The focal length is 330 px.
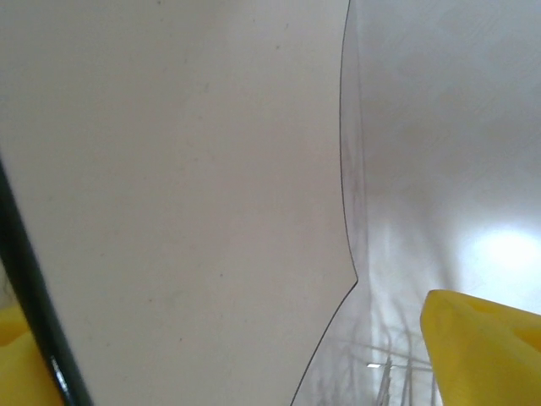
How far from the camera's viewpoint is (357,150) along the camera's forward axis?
33.5 cm

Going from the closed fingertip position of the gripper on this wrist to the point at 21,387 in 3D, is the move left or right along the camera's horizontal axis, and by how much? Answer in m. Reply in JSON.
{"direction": "left", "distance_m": 0.047}

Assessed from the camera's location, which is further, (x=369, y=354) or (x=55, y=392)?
(x=369, y=354)

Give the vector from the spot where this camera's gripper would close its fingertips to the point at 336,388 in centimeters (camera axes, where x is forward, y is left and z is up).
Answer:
(22.1, -6.3, -15.0)

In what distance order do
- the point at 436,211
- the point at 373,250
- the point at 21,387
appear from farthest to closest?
the point at 373,250 → the point at 436,211 → the point at 21,387

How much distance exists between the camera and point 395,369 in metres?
0.433

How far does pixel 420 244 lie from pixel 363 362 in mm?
165

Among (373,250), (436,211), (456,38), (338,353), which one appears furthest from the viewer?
(373,250)

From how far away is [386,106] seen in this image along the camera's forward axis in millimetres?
328

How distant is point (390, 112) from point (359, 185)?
0.259 feet

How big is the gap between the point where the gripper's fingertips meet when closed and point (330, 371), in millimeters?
244

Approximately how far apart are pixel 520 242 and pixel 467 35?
19.6 cm

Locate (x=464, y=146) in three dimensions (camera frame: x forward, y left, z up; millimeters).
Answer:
(306, -182, 51)

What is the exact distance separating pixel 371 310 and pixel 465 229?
16.0cm

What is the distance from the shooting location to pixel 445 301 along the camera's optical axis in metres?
0.084

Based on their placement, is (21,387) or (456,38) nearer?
(21,387)

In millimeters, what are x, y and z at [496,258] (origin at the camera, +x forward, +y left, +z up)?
(327, -227, -57)

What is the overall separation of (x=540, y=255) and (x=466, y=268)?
64 mm

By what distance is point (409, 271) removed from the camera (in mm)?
380

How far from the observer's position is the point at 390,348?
42.9cm

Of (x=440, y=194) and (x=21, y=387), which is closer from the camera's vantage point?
(x=21, y=387)

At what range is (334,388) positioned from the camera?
1.019ft

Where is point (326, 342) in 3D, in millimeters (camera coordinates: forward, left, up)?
(285, -50, -121)

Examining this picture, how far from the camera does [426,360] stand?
0.407 metres

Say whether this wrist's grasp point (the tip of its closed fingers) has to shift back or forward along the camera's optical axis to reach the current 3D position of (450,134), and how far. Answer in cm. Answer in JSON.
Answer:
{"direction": "forward", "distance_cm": 21.3}

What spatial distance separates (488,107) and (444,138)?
0.042 metres

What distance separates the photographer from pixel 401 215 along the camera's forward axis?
36.0cm
